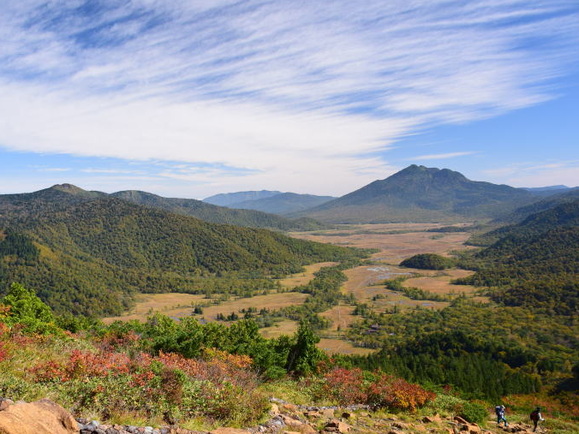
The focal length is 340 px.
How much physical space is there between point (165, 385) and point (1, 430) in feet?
18.7

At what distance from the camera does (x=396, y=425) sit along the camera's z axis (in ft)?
53.8

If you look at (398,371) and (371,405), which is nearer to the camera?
(371,405)

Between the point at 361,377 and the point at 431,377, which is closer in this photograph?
the point at 361,377

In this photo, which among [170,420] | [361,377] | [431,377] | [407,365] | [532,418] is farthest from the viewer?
[407,365]

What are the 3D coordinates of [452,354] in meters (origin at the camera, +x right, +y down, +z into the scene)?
(30.76, 26.18, 64.97)

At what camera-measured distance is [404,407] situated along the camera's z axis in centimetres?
2057

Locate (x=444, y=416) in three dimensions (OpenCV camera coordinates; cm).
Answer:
(914, 1180, 2028)

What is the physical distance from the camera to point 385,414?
1917cm

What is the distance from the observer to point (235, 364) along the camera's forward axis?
24294 millimetres

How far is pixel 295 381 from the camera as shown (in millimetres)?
26268

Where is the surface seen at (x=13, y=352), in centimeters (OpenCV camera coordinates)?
(-1160, 570, 1381)

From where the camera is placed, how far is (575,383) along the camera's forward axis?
52.6 meters

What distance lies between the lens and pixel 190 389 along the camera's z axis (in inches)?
516

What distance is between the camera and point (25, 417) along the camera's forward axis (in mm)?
7936

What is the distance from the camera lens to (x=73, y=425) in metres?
8.73

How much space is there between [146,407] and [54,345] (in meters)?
10.4

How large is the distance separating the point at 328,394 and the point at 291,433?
1157 cm

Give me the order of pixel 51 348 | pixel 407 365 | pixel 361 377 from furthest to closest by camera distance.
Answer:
pixel 407 365
pixel 361 377
pixel 51 348

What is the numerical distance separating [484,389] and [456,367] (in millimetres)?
10482

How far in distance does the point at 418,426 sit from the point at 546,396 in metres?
44.3

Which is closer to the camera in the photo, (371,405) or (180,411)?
(180,411)

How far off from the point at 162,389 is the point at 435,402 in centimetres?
1851
